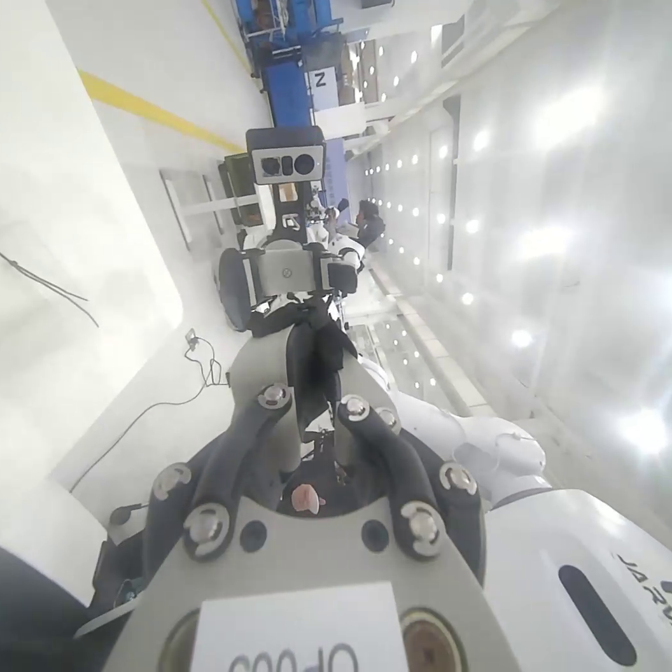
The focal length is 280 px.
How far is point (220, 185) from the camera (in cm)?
267.9
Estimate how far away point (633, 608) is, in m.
0.254
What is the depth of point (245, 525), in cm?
6.2
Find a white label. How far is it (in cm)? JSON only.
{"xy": [347, 629], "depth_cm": 4.6}
